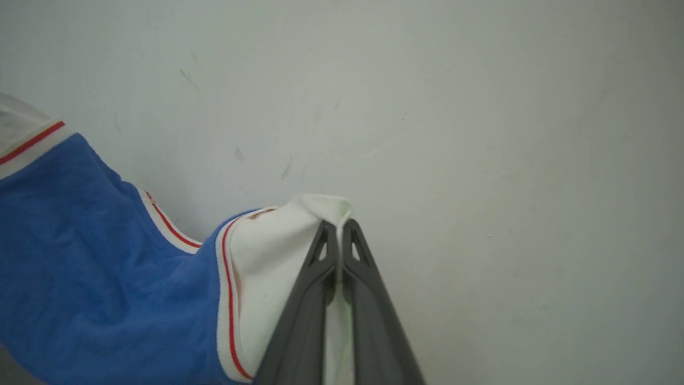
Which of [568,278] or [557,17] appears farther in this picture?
[568,278]

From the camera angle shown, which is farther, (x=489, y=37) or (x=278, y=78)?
(x=278, y=78)

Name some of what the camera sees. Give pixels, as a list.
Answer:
- white sleeve [273,256]

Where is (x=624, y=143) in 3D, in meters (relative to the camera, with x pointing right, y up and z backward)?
(0.220, 0.037, -0.193)

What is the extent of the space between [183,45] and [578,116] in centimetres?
37.1

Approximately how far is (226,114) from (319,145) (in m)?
0.11

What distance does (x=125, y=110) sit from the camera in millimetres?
317

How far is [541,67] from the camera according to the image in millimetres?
197

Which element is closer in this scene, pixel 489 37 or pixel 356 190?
pixel 489 37

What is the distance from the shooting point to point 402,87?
22.7 cm

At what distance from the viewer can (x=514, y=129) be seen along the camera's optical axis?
21.2cm

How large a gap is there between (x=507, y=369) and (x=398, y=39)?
34.8 centimetres

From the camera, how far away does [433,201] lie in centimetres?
24.5

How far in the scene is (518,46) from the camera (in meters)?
0.20

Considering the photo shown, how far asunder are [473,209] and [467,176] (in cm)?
3.2

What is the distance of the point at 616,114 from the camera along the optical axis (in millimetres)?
190

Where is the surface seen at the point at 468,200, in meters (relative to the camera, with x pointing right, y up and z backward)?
(0.115, -0.008, -0.237)

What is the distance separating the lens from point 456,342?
0.924ft
